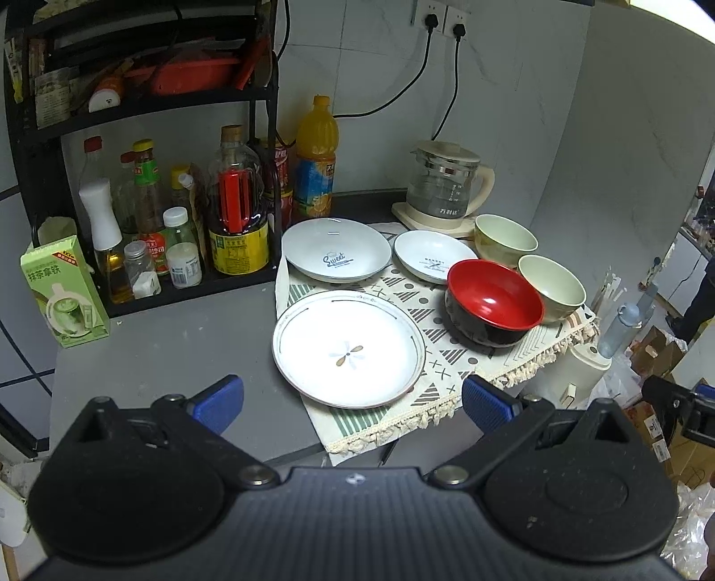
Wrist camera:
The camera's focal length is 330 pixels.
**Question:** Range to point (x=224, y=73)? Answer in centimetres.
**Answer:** 35cm

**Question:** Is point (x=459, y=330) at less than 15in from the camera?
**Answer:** no

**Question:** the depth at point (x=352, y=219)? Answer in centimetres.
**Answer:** 73cm

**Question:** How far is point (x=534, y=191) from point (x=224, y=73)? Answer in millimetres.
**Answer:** 1190mm

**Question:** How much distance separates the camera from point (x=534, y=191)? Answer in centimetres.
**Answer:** 113cm

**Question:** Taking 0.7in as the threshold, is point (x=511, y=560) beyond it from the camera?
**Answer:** yes

